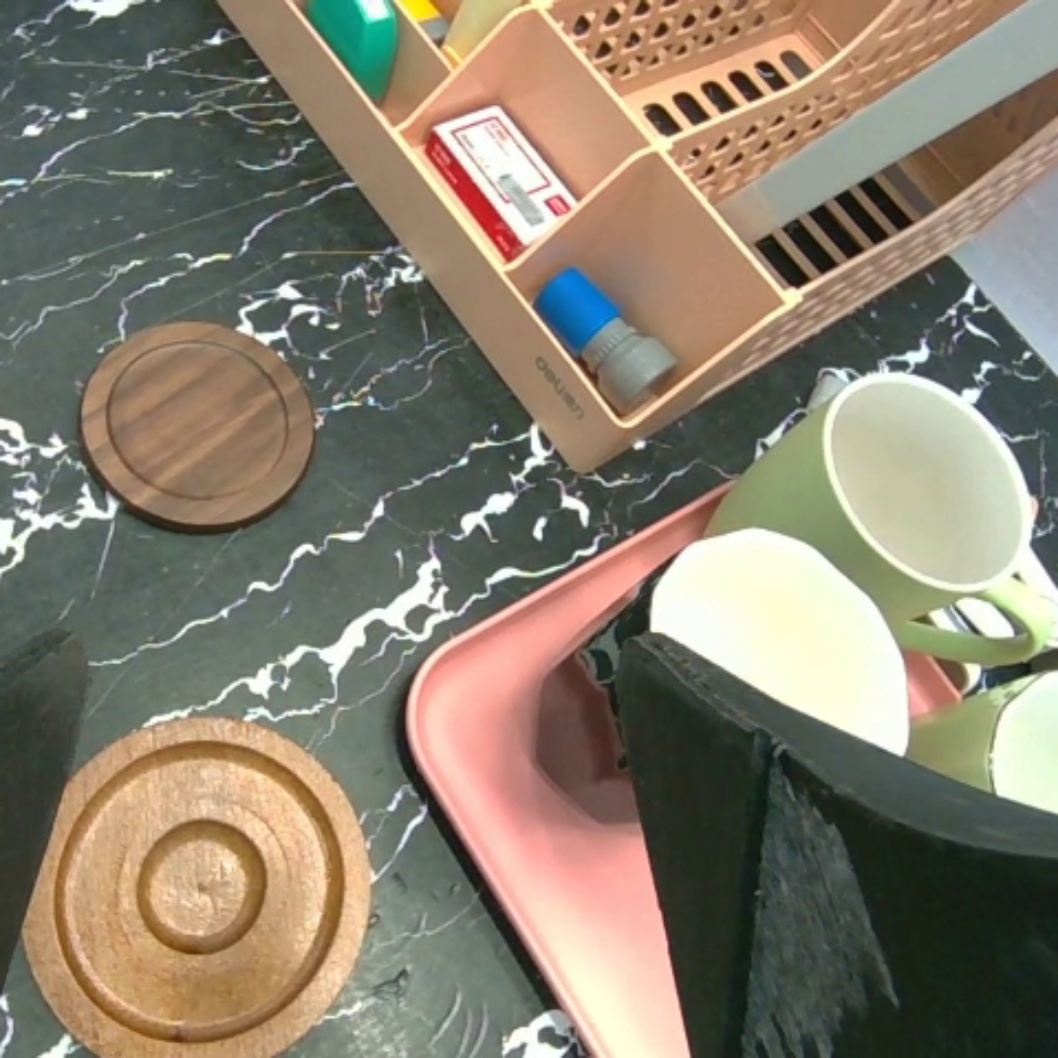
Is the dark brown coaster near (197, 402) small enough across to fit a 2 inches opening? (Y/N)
N
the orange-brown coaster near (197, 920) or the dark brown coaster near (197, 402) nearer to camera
I'd say the orange-brown coaster.
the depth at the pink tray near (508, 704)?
35.9 centimeters.
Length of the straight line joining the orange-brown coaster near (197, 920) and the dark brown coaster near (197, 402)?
I'd say 18.8 centimeters.
